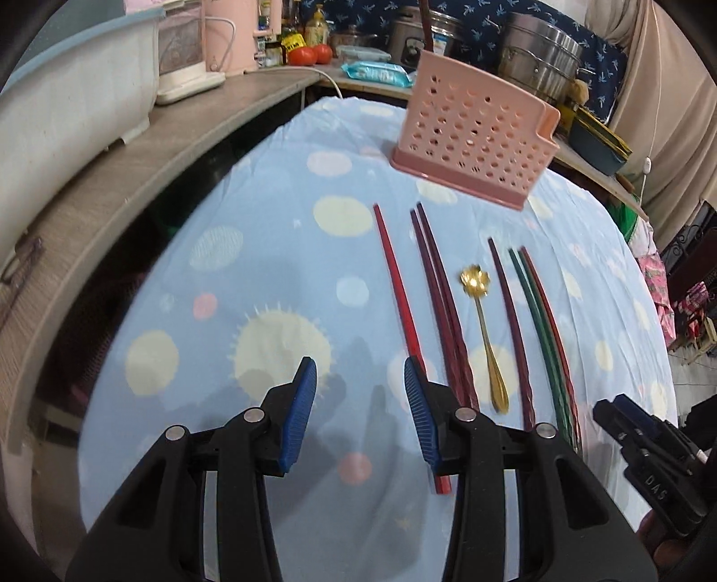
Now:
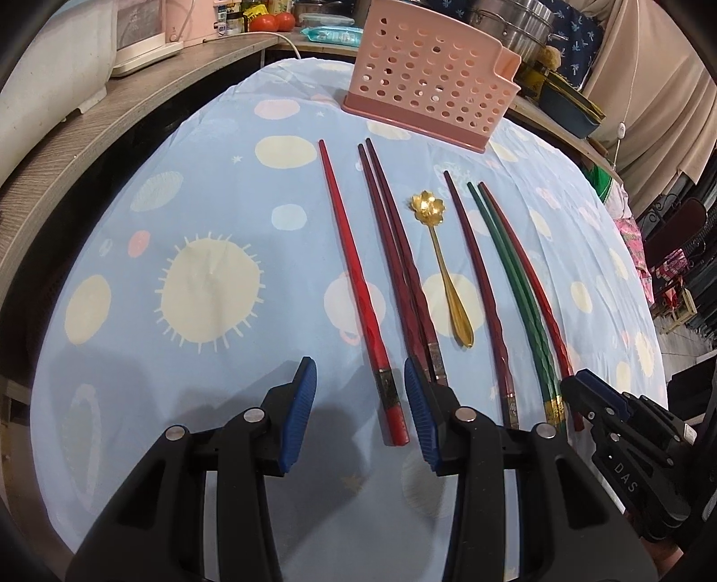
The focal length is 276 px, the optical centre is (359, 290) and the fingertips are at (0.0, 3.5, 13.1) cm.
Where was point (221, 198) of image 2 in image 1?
[285, 266]
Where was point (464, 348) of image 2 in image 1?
[500, 413]
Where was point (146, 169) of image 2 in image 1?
[201, 219]
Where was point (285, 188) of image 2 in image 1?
[345, 258]
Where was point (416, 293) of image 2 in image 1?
[463, 365]
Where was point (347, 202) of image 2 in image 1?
[404, 274]
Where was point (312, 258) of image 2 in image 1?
[375, 333]
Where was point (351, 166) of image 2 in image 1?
[405, 235]
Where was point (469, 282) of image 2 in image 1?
[507, 353]
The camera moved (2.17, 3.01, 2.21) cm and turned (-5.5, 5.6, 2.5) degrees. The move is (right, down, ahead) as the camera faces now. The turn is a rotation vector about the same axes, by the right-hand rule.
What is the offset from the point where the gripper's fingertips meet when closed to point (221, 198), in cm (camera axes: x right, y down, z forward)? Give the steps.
In image 1: (285, 266)
Lens distortion: too large to triangulate
Depth by eye ≈ 16.7 cm
Right of the camera ≈ -9.6 cm
Down from the camera ≈ -6.4 cm
Offset = (right, down, depth) - fingertips = (-9.6, -6.4, 16.7) - (0.0, 3.5, 13.1) = (-9.6, -9.9, 3.6) cm
If I closed now, would that point be between the fingertips? no
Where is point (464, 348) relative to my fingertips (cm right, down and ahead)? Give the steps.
In image 1: (500, 413)
Lens distortion: too large to triangulate
Depth by eye ≈ 15.1 cm
Right of the camera ≈ 6.2 cm
Down from the camera ≈ 3.4 cm
Offset = (right, down, depth) - fingertips = (6.2, 3.4, 15.1) - (0.0, 3.5, 13.1) = (6.2, -0.1, 2.0) cm
If I closed now, would that point be between the fingertips? no
